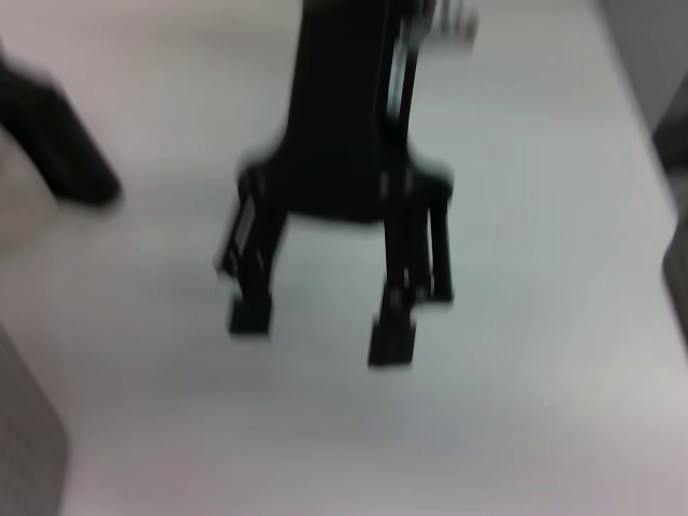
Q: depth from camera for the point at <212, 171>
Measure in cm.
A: 44.0cm
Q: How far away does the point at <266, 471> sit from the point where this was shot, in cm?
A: 31.8cm
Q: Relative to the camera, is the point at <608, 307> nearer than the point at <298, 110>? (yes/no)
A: No
